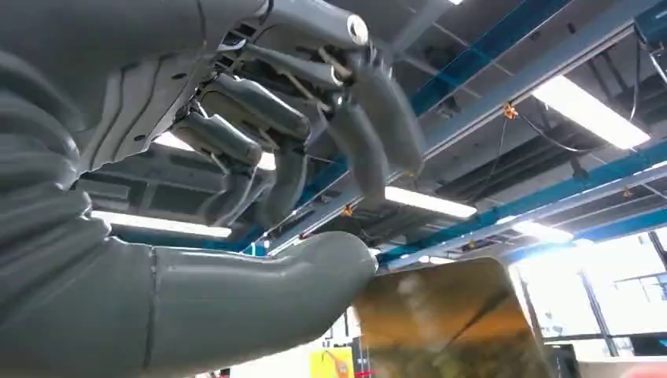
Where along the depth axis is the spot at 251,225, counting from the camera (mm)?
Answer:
Its depth is about 3675 mm.
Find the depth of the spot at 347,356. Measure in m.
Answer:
0.459 m or so.
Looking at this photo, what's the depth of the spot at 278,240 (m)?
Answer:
I'd estimate 3.670 m.
